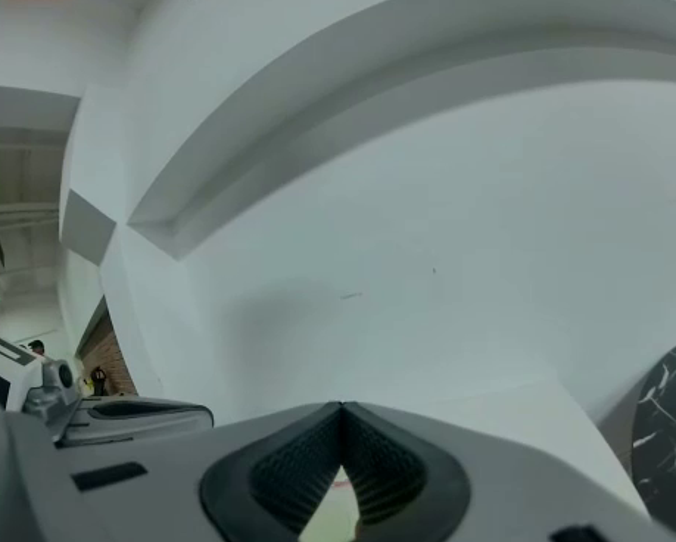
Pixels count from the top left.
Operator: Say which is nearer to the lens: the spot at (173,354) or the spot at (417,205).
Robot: The spot at (417,205)
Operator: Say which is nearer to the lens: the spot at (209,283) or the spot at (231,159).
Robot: The spot at (231,159)
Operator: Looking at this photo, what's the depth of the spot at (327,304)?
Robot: 485mm
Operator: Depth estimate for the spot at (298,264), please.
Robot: 503mm
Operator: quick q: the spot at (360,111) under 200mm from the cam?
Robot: No
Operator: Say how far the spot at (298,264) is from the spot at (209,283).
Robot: 333mm
